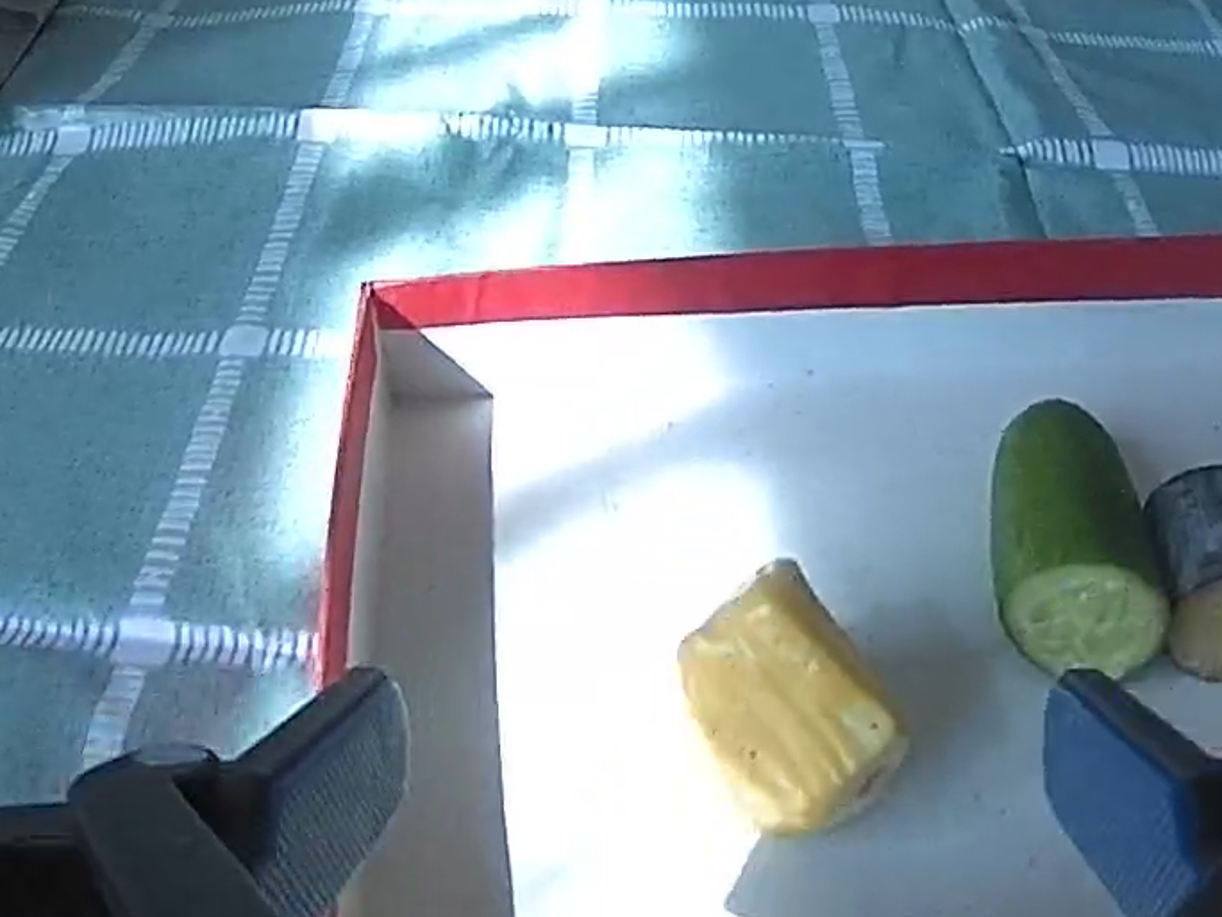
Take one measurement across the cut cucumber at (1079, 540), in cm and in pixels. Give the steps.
True span: about 3.3 cm
Opposite edges: (992, 561), (1147, 525)
Span in pixels = sqrt((1147 - 992)^2 + (561 - 525)^2) = 159 px
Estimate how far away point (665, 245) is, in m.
0.385
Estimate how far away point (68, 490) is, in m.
0.293
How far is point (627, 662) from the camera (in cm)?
26.6
